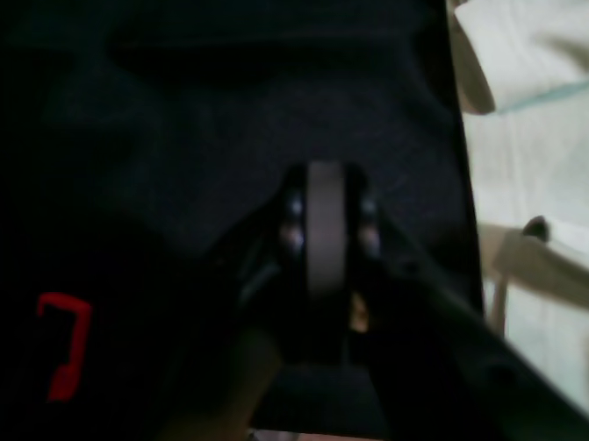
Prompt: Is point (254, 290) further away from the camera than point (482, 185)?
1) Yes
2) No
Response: 2) No

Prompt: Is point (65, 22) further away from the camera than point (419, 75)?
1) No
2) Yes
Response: 2) Yes

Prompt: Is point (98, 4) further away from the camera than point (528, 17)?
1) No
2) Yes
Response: 2) Yes

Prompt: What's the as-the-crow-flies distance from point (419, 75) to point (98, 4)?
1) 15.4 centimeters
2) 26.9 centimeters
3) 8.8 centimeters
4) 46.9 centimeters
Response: 1) 15.4 centimeters

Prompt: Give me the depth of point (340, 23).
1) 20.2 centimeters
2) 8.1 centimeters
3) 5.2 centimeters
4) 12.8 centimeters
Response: 1) 20.2 centimeters

